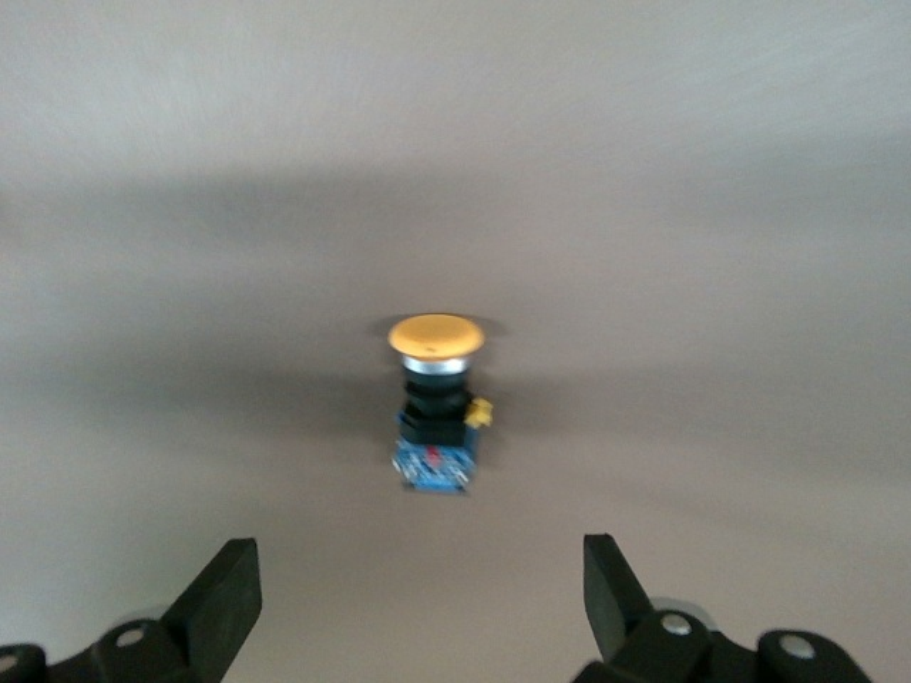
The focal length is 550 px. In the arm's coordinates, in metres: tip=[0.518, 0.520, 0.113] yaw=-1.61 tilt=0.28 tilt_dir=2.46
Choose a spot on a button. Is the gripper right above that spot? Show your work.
Button: pixel (433, 407)
Going straight down, the gripper lands at: (472, 393)
Gap right in the image ≈ -0.016 m
Gap up in the image ≈ -0.002 m
Image right, in the arm's axes = (cos(yaw), sin(yaw)) = (cos(-1.61), sin(-1.61)) = (-0.039, -0.999)
Image up, in the arm's axes = (-sin(yaw), cos(yaw)) = (0.999, -0.039)
Move = gap right × image right + gap up × image up = -0.016 × (-0.039, -0.999) + (-0.002) × (0.999, -0.039) = (-0.001, 0.016) m
Target = tip + move = (0.518, 0.520) + (-0.001, 0.016) = (0.517, 0.536) m
Length of the move = √((-0.001)² + 0.016²) = 0.016 m
Lined up (within 0.02 m)? 0.016 < 0.02, so yes
